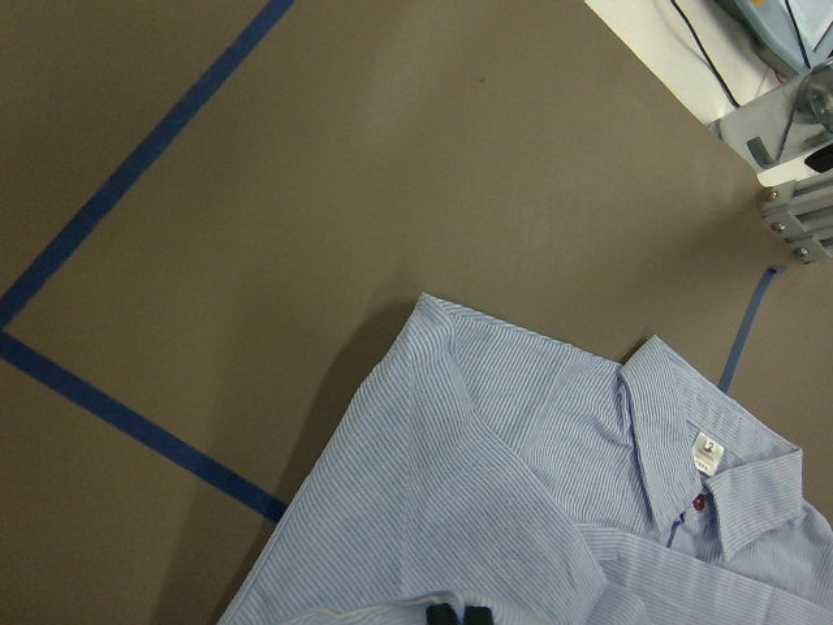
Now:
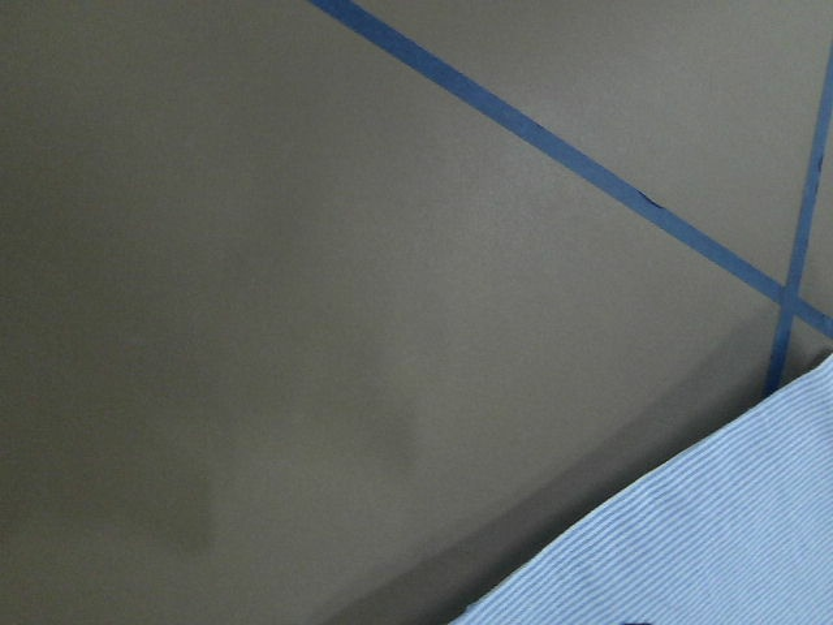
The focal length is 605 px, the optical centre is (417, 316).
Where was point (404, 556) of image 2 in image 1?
out of view
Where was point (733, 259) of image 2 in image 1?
out of view
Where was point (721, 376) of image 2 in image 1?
out of view
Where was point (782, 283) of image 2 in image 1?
out of view
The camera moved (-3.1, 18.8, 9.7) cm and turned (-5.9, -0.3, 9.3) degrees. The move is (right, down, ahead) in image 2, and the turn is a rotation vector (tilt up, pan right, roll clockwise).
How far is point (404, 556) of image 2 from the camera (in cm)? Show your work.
Same point in image 1: out of view, so can't triangulate
Depth by eye ≈ 20.1 cm
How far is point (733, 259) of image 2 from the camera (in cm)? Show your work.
Same point in image 1: out of view, so can't triangulate
Depth by eye ≈ 27.4 cm
